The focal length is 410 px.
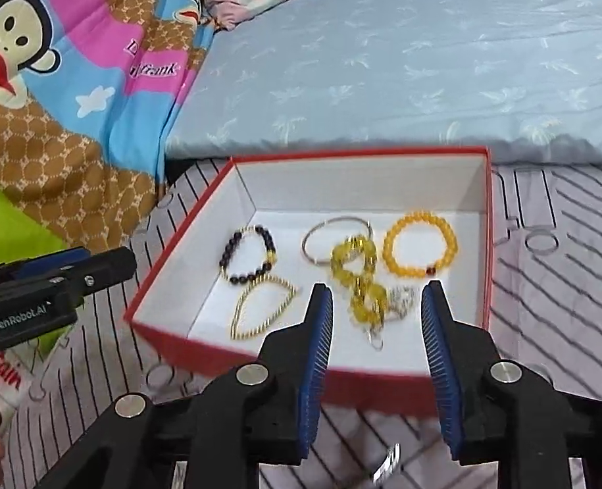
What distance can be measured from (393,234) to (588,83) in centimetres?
28.4

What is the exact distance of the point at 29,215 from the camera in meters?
0.42

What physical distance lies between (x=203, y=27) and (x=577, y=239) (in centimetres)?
83.6

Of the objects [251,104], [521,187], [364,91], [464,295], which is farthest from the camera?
[251,104]

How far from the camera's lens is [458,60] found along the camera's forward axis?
0.44m

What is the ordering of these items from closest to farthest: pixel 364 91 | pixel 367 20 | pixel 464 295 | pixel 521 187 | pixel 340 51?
pixel 464 295, pixel 521 187, pixel 364 91, pixel 340 51, pixel 367 20

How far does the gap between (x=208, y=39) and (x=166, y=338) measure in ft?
2.31

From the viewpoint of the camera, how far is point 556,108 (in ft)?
1.04

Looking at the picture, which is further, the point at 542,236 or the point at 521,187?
the point at 521,187

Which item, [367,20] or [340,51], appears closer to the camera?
[340,51]

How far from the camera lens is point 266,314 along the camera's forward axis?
31.3 centimetres

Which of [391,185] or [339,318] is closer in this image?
[339,318]

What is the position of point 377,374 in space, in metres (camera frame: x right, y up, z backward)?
(0.034, -0.061, -0.182)

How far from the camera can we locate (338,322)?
0.945ft

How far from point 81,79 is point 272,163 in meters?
0.40

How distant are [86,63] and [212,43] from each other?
313mm

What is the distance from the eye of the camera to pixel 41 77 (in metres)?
0.47

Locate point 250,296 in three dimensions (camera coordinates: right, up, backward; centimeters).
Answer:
(-4.1, -4.2, -33.0)

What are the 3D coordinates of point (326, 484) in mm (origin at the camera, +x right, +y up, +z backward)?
(9, -142, -212)

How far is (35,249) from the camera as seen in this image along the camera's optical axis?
15.84 inches

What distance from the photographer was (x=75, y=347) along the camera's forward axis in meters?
0.34

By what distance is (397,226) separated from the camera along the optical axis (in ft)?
1.07

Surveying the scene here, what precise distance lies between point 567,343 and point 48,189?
0.55m
